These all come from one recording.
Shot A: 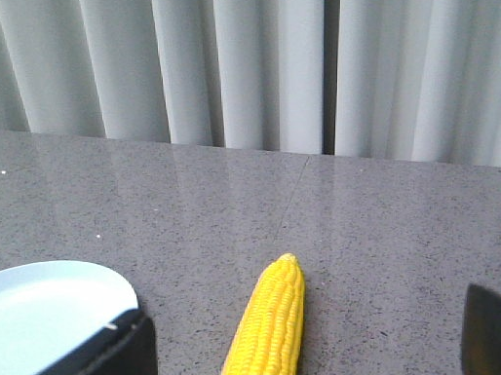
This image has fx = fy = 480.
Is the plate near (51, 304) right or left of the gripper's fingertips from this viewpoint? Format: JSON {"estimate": "left"}
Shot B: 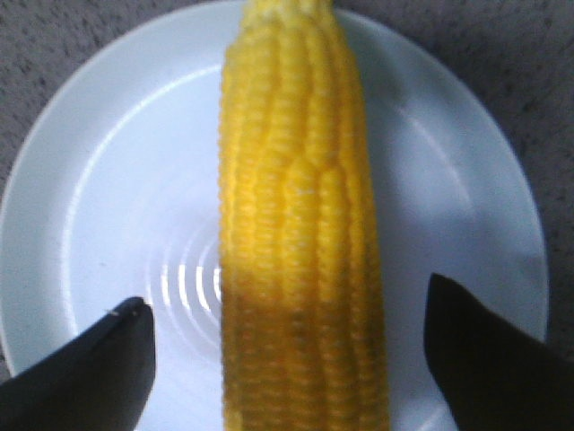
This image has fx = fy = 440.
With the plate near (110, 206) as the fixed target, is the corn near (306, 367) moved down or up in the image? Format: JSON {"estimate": "up"}
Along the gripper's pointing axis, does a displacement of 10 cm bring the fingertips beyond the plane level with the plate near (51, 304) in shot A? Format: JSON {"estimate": false}
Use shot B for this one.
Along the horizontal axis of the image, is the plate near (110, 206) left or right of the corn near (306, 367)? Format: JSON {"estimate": "left"}
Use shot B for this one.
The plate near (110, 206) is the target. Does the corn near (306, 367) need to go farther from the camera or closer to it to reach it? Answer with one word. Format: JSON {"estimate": "farther"}
